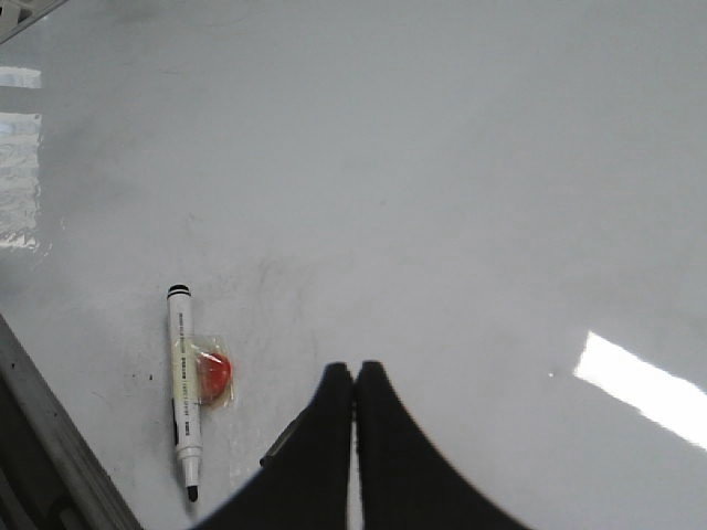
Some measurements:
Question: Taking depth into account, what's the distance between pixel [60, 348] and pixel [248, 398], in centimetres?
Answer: Just about 15.9 cm.

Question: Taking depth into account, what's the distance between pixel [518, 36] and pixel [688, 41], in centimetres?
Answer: Just about 12.3 cm.

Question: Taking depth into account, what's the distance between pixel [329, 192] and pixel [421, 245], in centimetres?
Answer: Just about 9.0 cm.

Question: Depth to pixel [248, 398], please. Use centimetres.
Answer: About 32.2 cm from the camera.

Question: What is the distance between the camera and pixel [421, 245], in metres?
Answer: The depth is 0.355 m.

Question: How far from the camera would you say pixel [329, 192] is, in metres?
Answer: The depth is 0.405 m.

